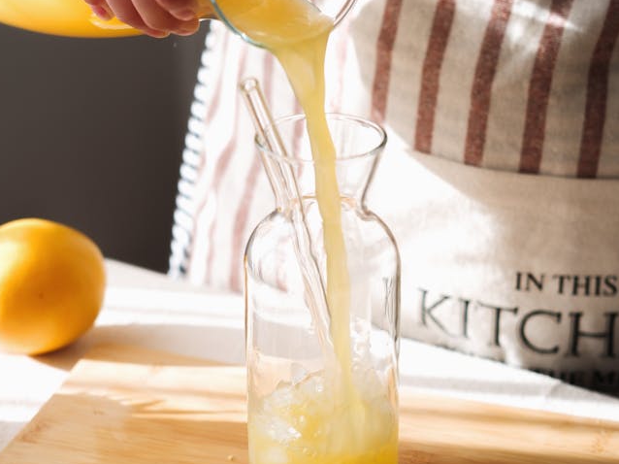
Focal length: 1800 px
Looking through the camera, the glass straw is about 33.3 inches away.
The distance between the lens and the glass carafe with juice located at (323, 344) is 33.7 inches.
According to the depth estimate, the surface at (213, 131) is 48.3 inches from the camera.
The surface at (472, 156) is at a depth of 41.3 inches.
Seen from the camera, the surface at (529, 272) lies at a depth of 41.8 inches.
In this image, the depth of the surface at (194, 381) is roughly 39.9 inches.
